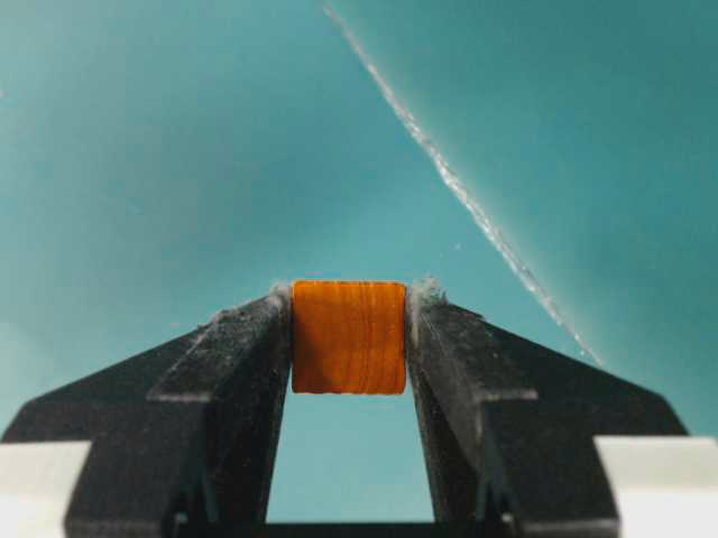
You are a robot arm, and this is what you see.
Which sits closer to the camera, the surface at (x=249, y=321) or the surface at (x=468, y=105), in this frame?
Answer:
surface at (x=249, y=321)
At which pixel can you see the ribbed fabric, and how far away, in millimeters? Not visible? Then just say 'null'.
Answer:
null
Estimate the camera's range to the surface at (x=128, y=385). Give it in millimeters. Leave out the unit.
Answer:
93
